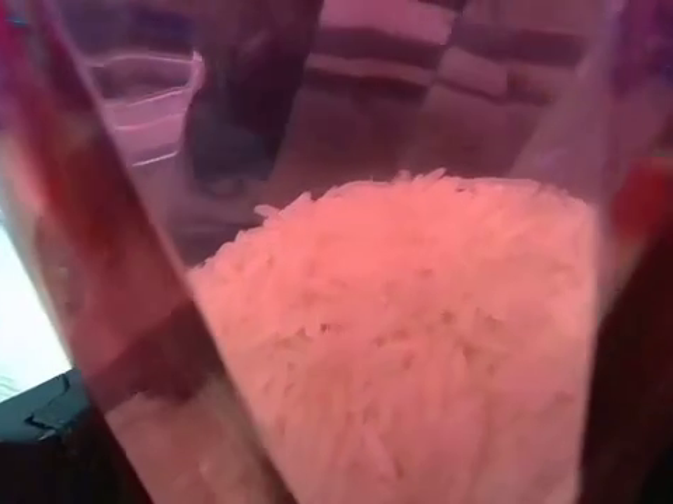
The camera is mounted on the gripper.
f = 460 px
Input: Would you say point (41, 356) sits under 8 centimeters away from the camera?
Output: No
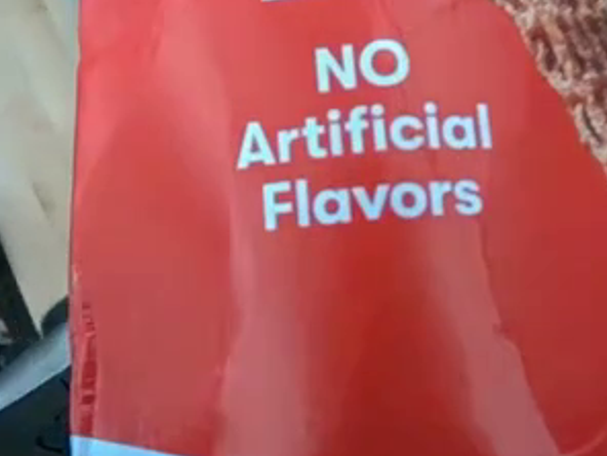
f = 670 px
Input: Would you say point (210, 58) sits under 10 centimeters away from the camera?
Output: Yes
